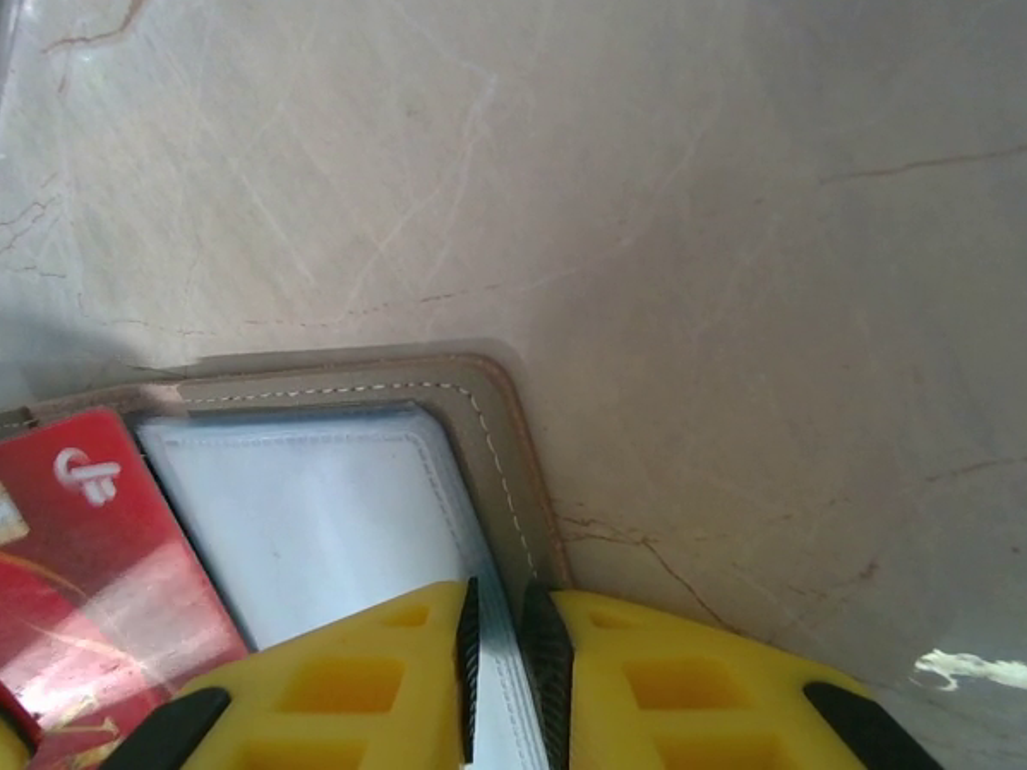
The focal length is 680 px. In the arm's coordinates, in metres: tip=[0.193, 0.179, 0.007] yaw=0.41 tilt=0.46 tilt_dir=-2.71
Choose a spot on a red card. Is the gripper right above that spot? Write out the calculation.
Red card: pixel (69, 585)
Going straight down, the gripper lands at: (513, 614)
Offset right in the picture: about -0.076 m
Offset up in the picture: about -0.012 m (measured in the arm's xy plane; from this camera angle, the point appears above the landing spot)
Picture right, in the arm's axes = (cos(yaw), sin(yaw)) = (cos(0.41), sin(0.41)) = (0.917, 0.399)
Picture up, in the arm's axes = (-sin(yaw), cos(yaw)) = (-0.399, 0.917)
Move = offset right * picture right + offset up * picture up = -0.076 * (0.917, 0.399) + (-0.012) * (-0.399, 0.917) = (-0.065, -0.041) m
Target = tip + move = (0.193, 0.179) + (-0.065, -0.041) = (0.128, 0.138) m
Length of the move = sqrt((-0.065)^2 + (-0.041)^2) = 0.077 m
Lined up (within 0.02 m)? 0.077 >= 0.02, so no
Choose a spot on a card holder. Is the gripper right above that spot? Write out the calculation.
Card holder: pixel (511, 448)
Going straight down, the gripper lands at: (513, 614)
Offset right in the picture: about -0.001 m
Offset up in the picture: about 0.026 m
Picture right, in the arm's axes = (cos(yaw), sin(yaw)) = (cos(0.41), sin(0.41)) = (0.917, 0.399)
Picture up, in the arm's axes = (-sin(yaw), cos(yaw)) = (-0.399, 0.917)
Move = offset right * picture right + offset up * picture up = -0.001 * (0.917, 0.399) + 0.026 * (-0.399, 0.917) = (-0.011, 0.023) m
Target = tip + move = (0.193, 0.179) + (-0.011, 0.023) = (0.182, 0.202) m
Length of the move = sqrt((-0.011)^2 + 0.023^2) = 0.025 m
Lined up (within 0.02 m)? 0.025 >= 0.02, so no
